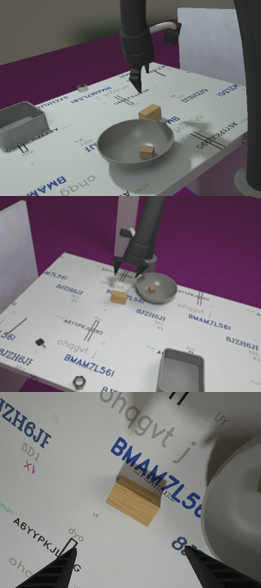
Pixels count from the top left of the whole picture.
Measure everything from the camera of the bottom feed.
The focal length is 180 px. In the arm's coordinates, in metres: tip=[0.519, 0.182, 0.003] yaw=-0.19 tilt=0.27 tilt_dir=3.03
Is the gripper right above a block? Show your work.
Block: at (134, 500)
Going straight down, the gripper lands at: (143, 508)
Error right in the image ≈ -0.011 m
Error up in the image ≈ 0.007 m
Image right, in the arm's axes = (cos(yaw), sin(yaw)) = (cos(-0.19), sin(-0.19)) = (0.982, -0.189)
Image up, in the arm's axes = (-sin(yaw), cos(yaw)) = (0.189, 0.982)
Move = error right · image right + error up · image up = -0.011 · (0.982, -0.189) + 0.007 · (0.189, 0.982) = (-0.009, 0.009) m
Goal = tip + move = (0.519, 0.182) + (-0.009, 0.009) = (0.510, 0.191) m
Distance to move = √((-0.009)² + 0.009²) = 0.013 m
Lined up (within 0.02 m)? 0.013 < 0.02, so yes
